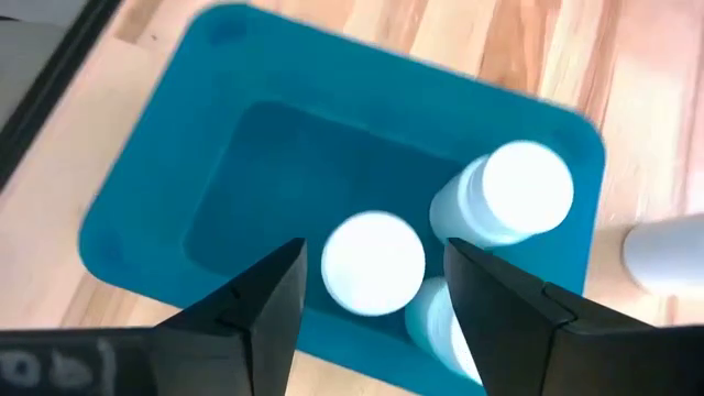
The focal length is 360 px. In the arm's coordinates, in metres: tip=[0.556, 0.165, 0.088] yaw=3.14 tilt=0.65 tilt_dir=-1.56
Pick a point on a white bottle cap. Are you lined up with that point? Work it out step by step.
White bottle cap: pixel (374, 264)
Going straight down, the gripper lands at: (379, 263)
Gap right in the picture ≈ -0.002 m
Gap up in the picture ≈ -0.001 m
Picture right, in the arm's axes = (cos(yaw), sin(yaw)) = (cos(3.14), sin(3.14)) = (-1.000, 0.002)
Picture up, in the arm's axes = (-sin(yaw), cos(yaw)) = (-0.002, -1.000)
Move = gap right * picture right + gap up * picture up = -0.002 * (-1.000, 0.002) + (-0.001) * (-0.002, -1.000) = (0.002, 0.001) m
Goal = tip + move = (0.556, 0.165) + (0.002, 0.001) = (0.558, 0.166) m
Length of the move = sqrt(0.002^2 + 0.001^2) = 0.002 m
Lined up (within 0.02 m)? 0.002 < 0.02, so yes
